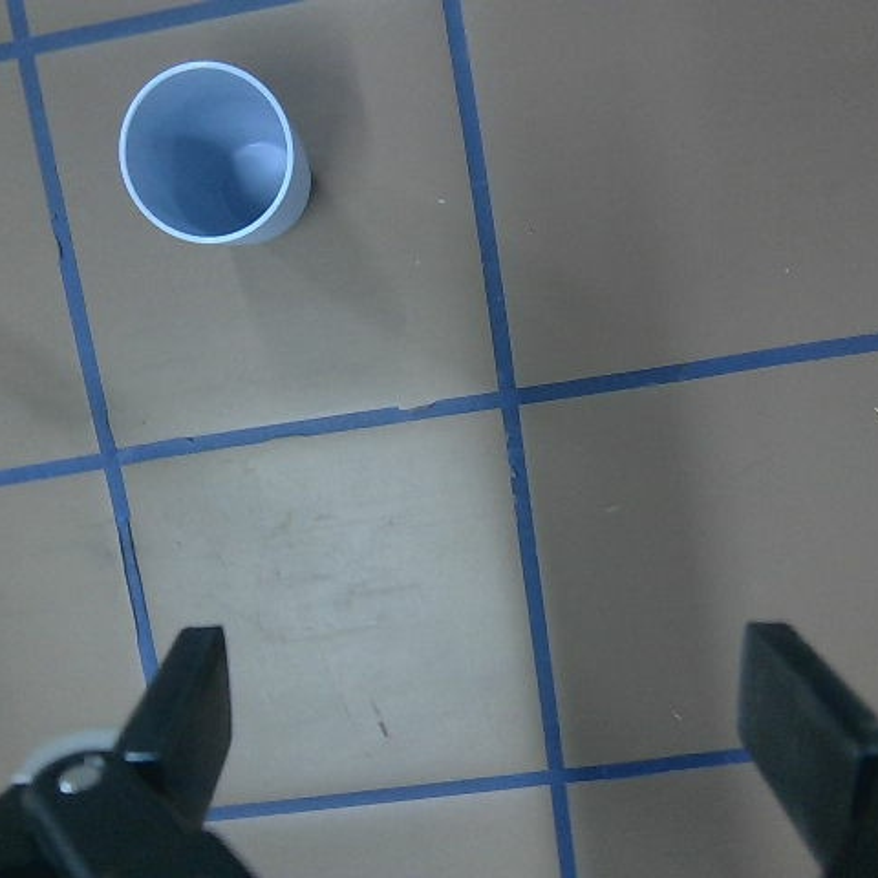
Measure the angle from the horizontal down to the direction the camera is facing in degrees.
81
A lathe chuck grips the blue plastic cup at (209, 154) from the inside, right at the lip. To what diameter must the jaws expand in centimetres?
7.3
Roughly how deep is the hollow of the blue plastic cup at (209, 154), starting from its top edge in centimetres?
10.0
